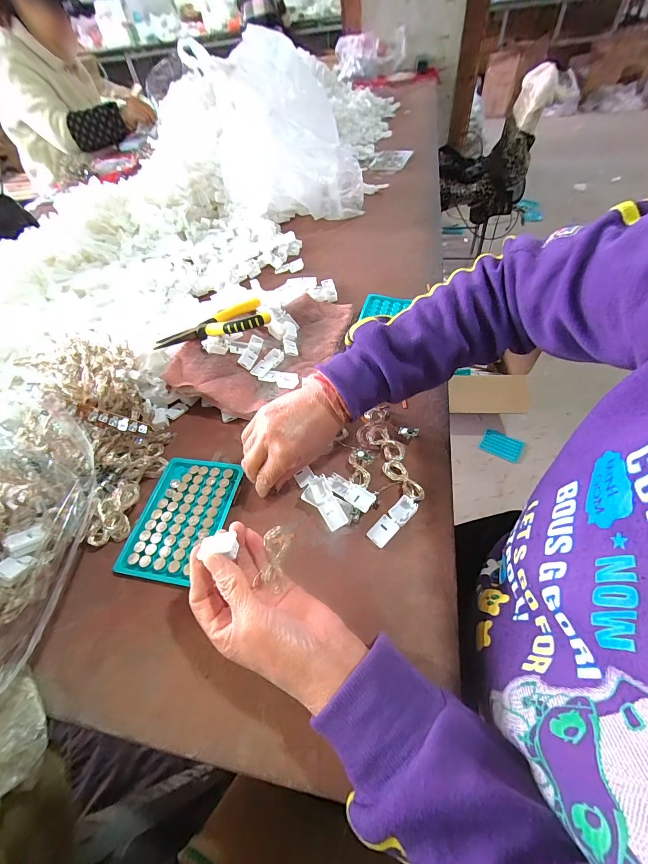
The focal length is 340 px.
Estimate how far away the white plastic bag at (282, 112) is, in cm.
66.5
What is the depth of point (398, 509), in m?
0.34
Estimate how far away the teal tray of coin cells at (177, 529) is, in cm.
36.5
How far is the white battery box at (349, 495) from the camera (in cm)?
34.9
